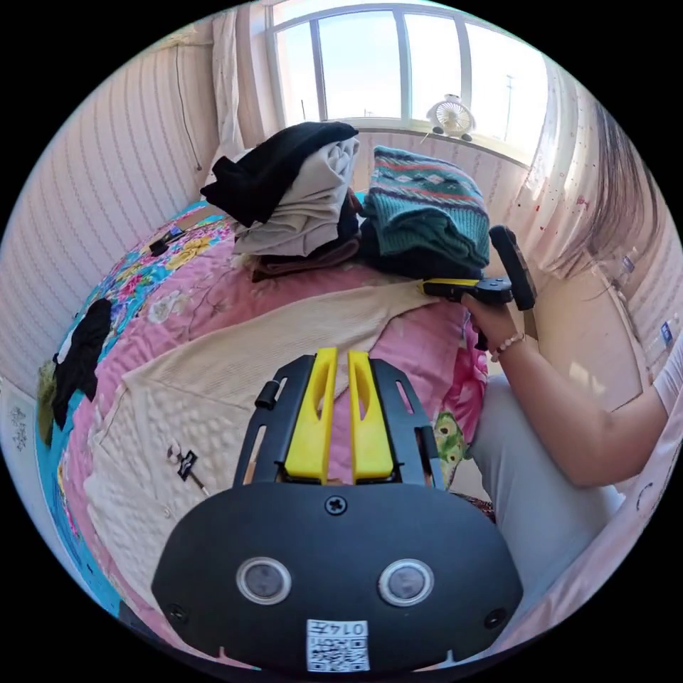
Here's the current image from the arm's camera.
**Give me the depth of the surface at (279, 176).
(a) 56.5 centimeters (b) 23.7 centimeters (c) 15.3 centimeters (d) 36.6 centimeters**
(b) 23.7 centimeters

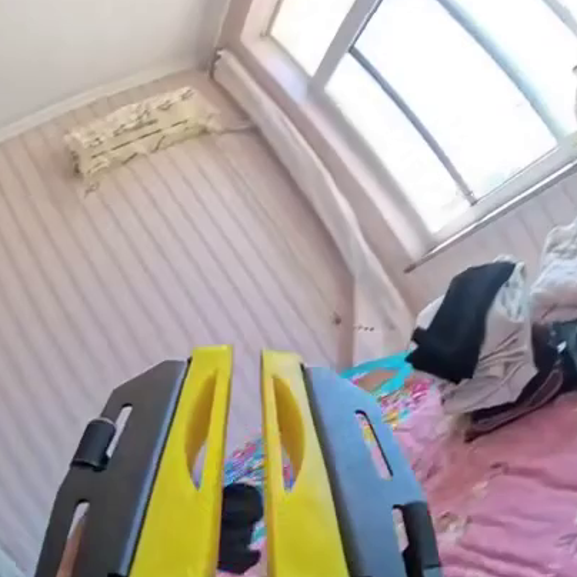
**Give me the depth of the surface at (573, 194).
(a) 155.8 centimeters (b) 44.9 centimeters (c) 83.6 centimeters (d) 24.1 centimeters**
(a) 155.8 centimeters

